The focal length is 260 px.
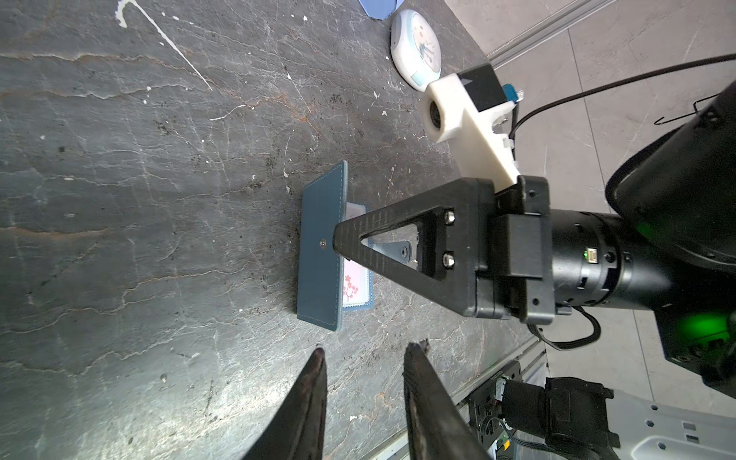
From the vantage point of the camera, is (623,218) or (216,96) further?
(216,96)

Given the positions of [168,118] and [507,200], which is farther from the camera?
[168,118]

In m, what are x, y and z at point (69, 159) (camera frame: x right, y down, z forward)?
(-0.164, -0.030, 0.141)

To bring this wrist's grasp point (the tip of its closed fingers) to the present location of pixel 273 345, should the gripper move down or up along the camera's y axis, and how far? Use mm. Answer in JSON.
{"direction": "down", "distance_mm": 40}

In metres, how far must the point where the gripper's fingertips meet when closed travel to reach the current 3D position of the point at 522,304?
0.075

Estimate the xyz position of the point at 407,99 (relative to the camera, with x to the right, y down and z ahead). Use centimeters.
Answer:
(6.2, -17.0, 39.4)

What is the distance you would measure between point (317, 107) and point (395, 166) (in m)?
0.125

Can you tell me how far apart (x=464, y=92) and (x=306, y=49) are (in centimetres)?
19.1

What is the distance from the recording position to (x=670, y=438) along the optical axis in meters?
0.271

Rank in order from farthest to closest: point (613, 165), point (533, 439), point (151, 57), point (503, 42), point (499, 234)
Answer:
point (503, 42) → point (613, 165) → point (533, 439) → point (151, 57) → point (499, 234)

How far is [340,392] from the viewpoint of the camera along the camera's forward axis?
0.757 feet

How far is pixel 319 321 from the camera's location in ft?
0.598

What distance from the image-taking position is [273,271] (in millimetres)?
206

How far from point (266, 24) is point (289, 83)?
0.174 ft

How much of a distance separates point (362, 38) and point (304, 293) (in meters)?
0.314

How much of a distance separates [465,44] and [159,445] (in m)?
0.791

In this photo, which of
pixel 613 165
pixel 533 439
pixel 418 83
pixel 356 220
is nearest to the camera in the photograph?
pixel 356 220

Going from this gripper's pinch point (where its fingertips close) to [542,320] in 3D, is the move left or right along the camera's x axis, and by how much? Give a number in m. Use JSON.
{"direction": "right", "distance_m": 0.078}

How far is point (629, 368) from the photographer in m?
0.549

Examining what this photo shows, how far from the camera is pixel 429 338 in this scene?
0.334 m

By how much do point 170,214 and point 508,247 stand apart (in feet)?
0.657

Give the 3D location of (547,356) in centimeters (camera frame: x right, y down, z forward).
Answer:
(45.8, 32.9, 65.4)

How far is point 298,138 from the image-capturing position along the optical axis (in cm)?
24.6

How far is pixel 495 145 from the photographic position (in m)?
0.157

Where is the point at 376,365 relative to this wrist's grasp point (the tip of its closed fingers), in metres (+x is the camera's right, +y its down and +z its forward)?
(0.010, 0.091, 0.171)

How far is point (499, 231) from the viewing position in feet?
0.411

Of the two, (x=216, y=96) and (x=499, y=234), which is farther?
(x=216, y=96)
